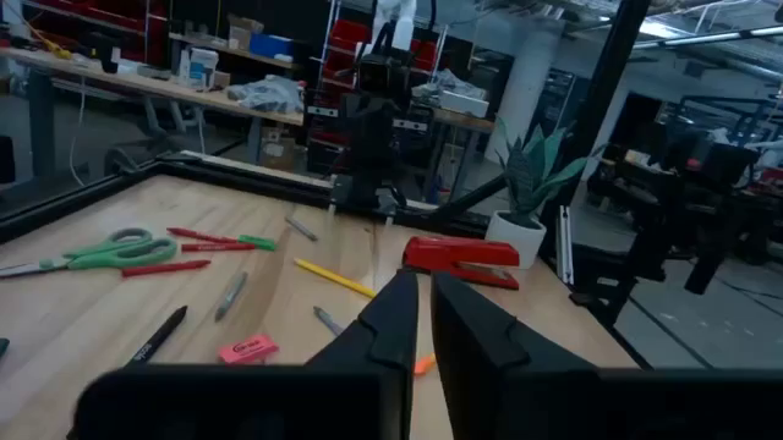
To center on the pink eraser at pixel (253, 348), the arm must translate left.
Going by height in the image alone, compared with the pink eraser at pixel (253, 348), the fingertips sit higher.
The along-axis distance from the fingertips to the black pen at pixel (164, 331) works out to 0.186m.
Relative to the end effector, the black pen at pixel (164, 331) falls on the left.
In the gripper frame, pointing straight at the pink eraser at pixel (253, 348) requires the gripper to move down.
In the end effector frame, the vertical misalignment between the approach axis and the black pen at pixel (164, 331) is 0.146m down.
